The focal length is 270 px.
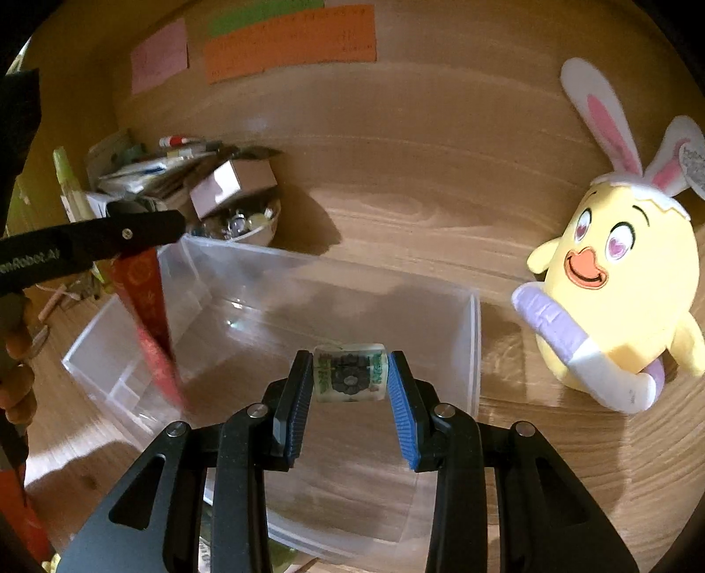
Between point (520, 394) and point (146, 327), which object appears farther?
point (520, 394)

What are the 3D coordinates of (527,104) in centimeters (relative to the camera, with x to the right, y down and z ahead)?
(15.6, -16.4, 15.4)

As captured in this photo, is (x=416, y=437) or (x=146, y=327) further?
(x=146, y=327)

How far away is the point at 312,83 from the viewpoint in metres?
0.207

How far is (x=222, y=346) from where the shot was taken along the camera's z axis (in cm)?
22.0

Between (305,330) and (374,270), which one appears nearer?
(374,270)

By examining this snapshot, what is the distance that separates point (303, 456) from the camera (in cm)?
15.6

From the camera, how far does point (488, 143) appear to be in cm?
19.6

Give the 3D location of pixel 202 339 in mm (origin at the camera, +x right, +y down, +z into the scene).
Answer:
(-134, 43, 225)

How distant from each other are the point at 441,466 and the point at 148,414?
225 mm

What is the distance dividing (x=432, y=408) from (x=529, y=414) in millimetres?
156

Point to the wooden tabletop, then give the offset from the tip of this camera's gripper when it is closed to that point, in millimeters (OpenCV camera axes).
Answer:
(441, 212), offset (96, -119, 132)

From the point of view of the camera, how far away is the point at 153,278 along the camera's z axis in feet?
0.403

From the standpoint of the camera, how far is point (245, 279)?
0.223 metres

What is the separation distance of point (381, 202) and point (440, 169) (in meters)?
0.074

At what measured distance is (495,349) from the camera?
21.2 centimetres

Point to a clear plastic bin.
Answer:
(474, 348)

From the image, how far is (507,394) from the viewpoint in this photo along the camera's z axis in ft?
0.590

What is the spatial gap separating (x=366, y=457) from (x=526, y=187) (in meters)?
0.268
